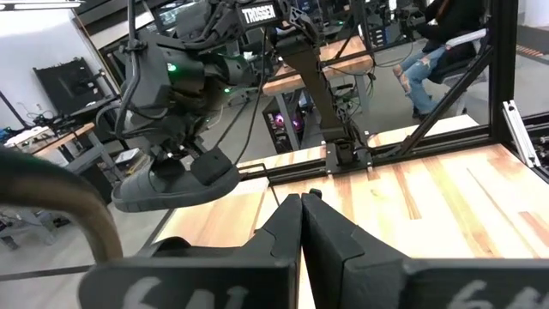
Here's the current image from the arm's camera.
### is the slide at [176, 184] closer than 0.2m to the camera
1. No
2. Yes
1

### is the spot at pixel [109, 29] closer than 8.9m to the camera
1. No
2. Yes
2

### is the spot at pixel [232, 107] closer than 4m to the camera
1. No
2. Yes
1

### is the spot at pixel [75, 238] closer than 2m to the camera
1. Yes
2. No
2

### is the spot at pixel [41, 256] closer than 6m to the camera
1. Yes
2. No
1

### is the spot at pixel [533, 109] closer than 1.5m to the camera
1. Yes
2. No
2

